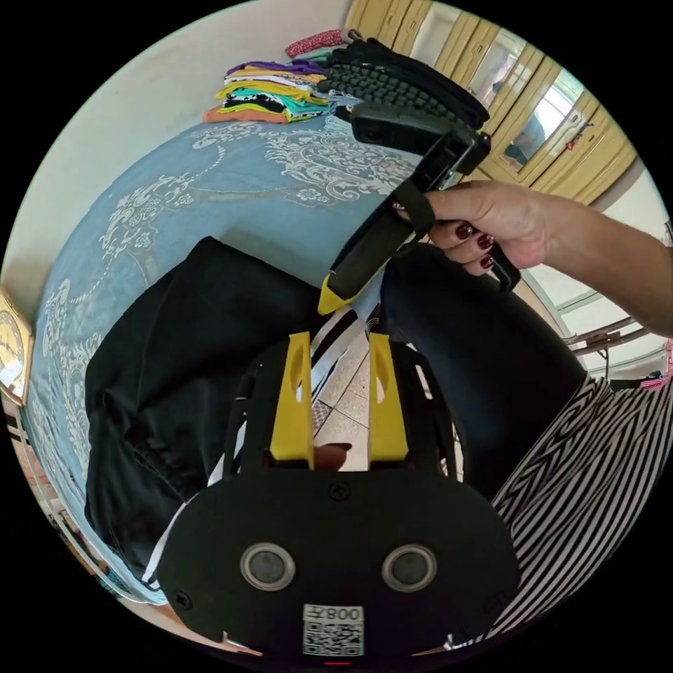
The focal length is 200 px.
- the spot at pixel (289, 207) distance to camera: 12.6 inches.
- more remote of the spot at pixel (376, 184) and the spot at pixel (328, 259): The spot at pixel (376, 184).
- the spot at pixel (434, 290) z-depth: 10.9 inches.
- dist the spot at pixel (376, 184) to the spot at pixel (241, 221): 12.3 inches.
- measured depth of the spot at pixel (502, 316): 8.5 inches.
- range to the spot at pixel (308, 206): 12.9 inches.
